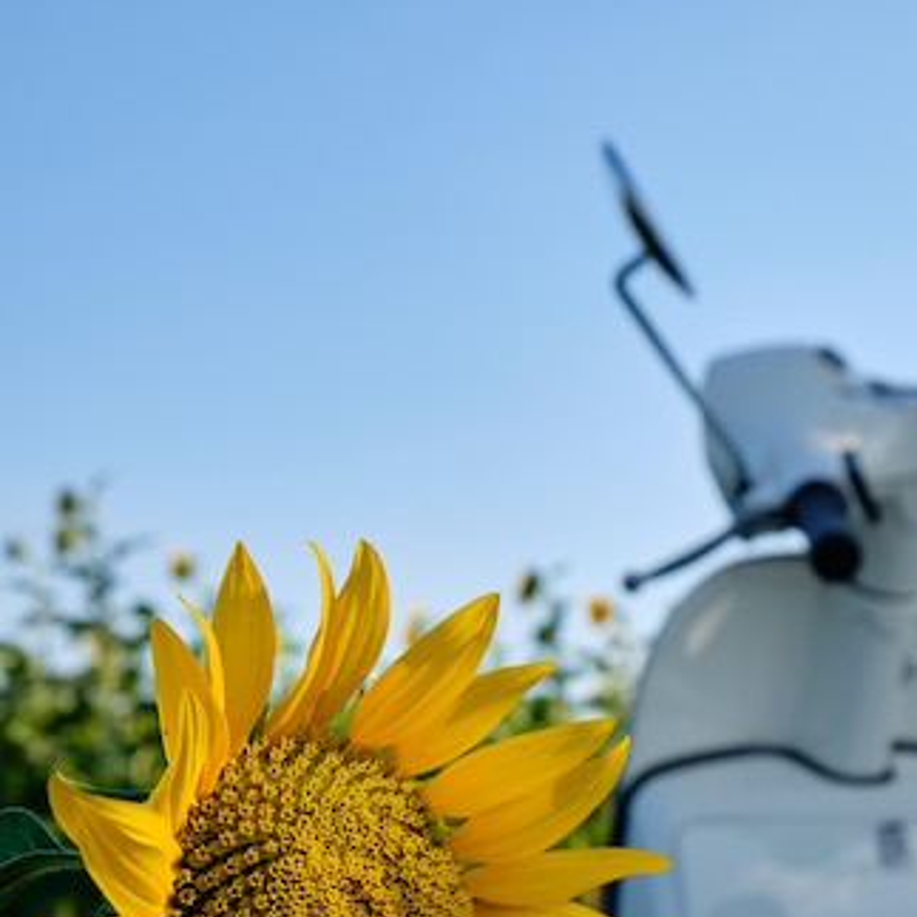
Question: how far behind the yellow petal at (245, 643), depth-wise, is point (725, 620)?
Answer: Something like 151.2 cm.

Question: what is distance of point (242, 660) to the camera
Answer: Close to 87.0 cm.

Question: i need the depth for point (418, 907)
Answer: Close to 89.2 cm.

